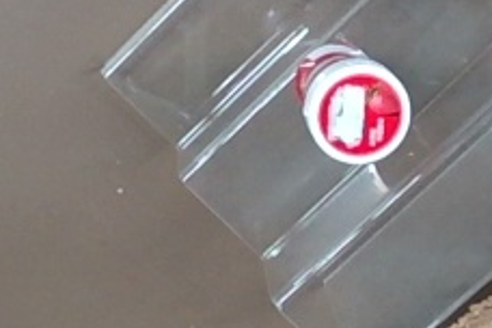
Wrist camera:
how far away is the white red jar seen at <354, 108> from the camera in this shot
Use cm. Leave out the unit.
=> 41.5
